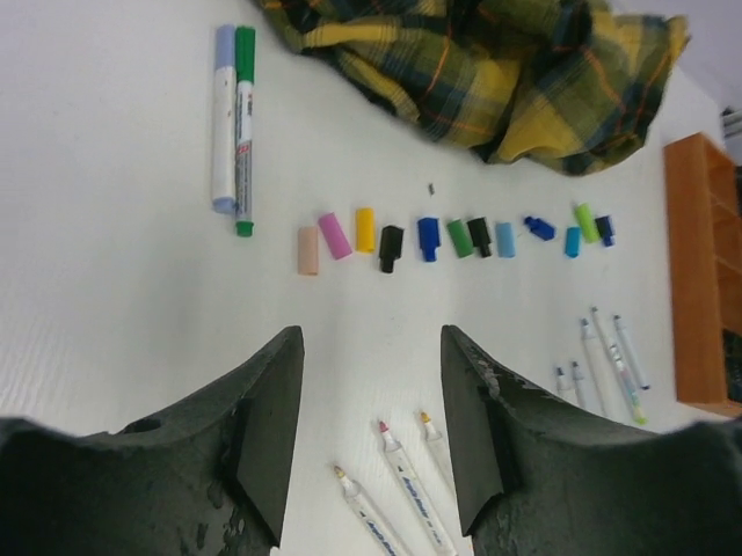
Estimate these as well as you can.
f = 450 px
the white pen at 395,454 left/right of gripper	Right
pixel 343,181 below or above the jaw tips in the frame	Above
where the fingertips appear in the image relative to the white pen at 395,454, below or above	Above
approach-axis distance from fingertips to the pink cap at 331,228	0.137 m
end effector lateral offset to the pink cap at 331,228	0.028 m left
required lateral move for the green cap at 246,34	Left
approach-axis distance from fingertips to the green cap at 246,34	0.224 m
